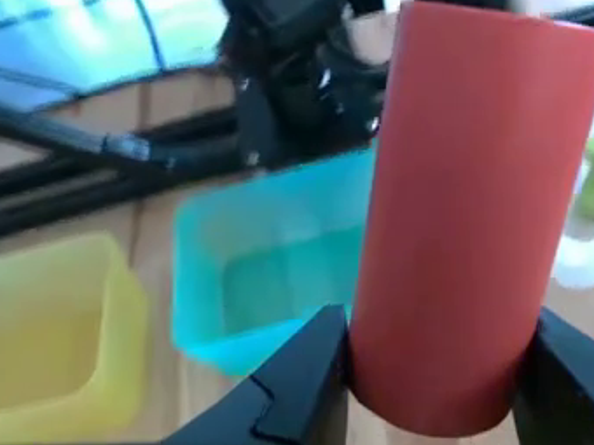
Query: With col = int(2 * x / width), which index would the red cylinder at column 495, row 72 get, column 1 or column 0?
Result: Column 1.
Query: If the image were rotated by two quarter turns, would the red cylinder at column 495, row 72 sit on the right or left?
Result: Left.
